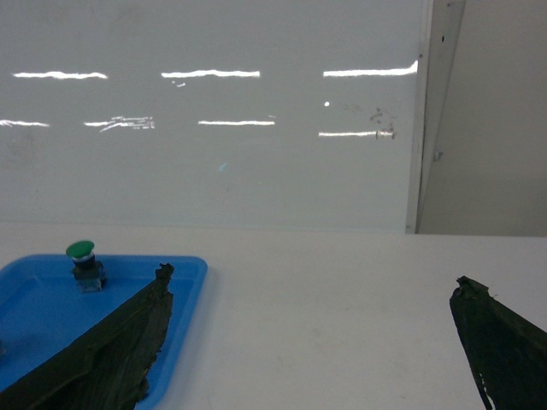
Range to the tray at (34,299)? Measure in mm.
509
Distance of the spot at pixel (528,383) from the lens? Measure in mm.
74
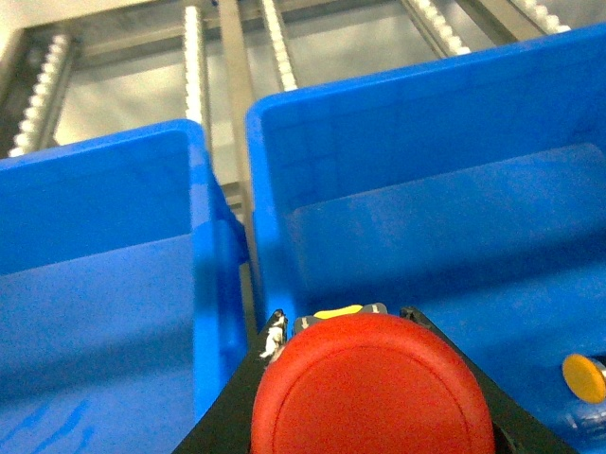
Range to the spot at pixel (375,353)? Measure in mm.
64
Distance of the red button at (371,390) from the lens? Measure in mm.
61
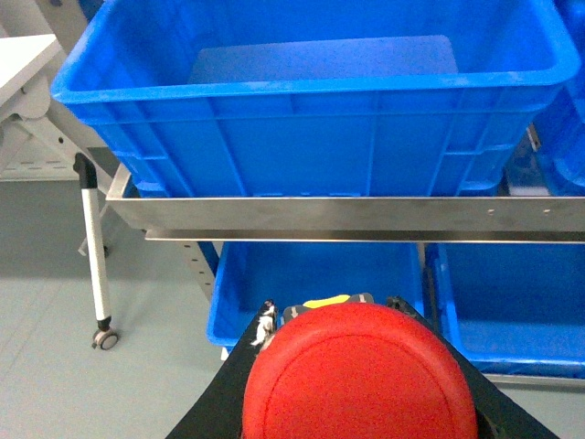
Range to the deep blue box at (311,101)? Measure in mm.
295
Distance of the red button at (357,380) from the lens? Measure in mm.
62
